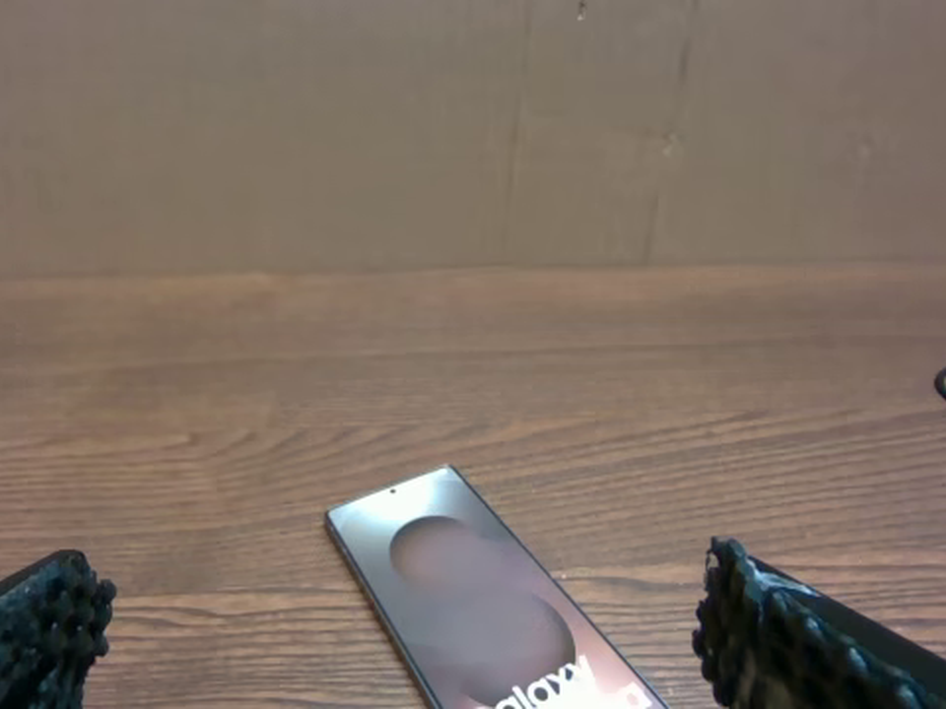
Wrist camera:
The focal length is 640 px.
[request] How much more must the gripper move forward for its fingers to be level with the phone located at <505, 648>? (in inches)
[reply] 4.5 inches.
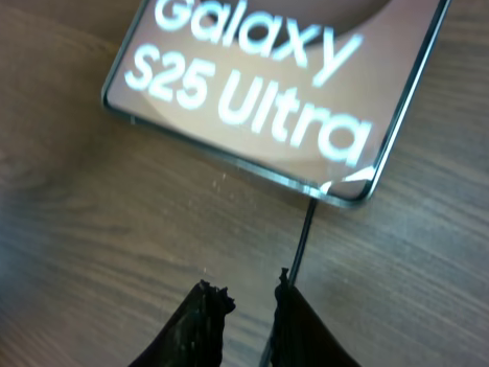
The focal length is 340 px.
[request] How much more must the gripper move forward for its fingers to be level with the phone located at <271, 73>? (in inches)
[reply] 0.5 inches.
